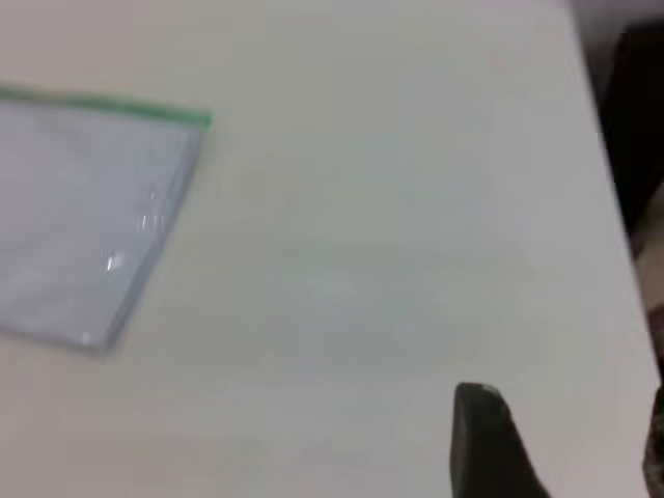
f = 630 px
Q: I want to know how far the surface at (116, 131) is from the camera. Answer in centimeters. Round it. Digits only.
A: 59
Q: What is the Euclidean distance between the surface at (323, 104) and the surface at (572, 275)? Answer in centimeters. Round it. Digits only.
A: 28
Q: Is the distance from the camera to the surface at (268, 148) greater than the distance to the surface at (27, 387)?
A: yep
Q: Report the depth value at the surface at (406, 210). Answer in centimeters. Round it. Digits only.
A: 56
Q: The surface at (27, 387) from the surface at (267, 375), distance? Answer in centimeters. Round it. Digits only.
A: 18
Q: What distance is the surface at (572, 275) from the camera at? Answer in centimeters. Round it. Digits only.
A: 53
Q: Find the distance between the surface at (406, 210) and the surface at (116, 131). Answer in centimeters. Round it. Digits only.
A: 28
